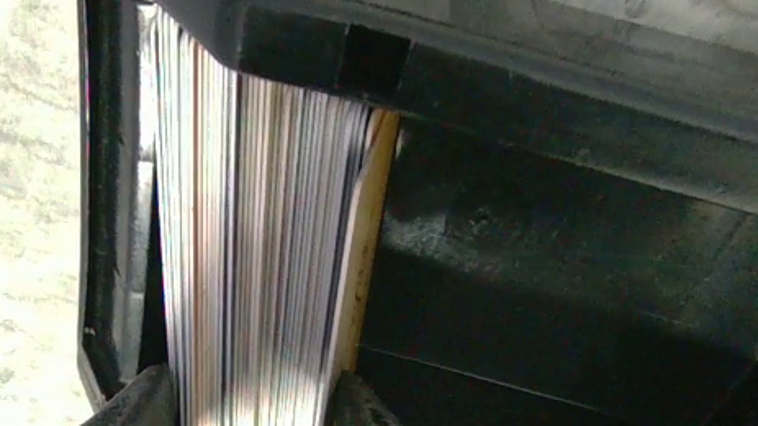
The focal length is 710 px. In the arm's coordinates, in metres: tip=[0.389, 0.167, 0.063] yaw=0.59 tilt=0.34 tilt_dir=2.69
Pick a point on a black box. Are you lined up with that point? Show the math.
Black box: at (578, 69)
Spot straight below the gripper: (258, 385)
Offset right in the image: about 0.042 m
Offset up in the image: about 0.078 m
Image right, in the arm's axes = (cos(yaw), sin(yaw)) = (cos(0.59), sin(0.59)) = (0.831, 0.556)
Image up, in the arm's axes = (-sin(yaw), cos(yaw)) = (-0.556, 0.831)
Move = offset right * image right + offset up * image up = 0.042 * (0.831, 0.556) + 0.078 * (-0.556, 0.831) = (-0.008, 0.088) m
New position = tip + move = (0.389, 0.167) + (-0.008, 0.088) = (0.381, 0.255) m
Distance to move = sqrt((-0.008)^2 + 0.088^2) = 0.088 m
Lined up (within 0.02 m)? 0.088 >= 0.02, so no
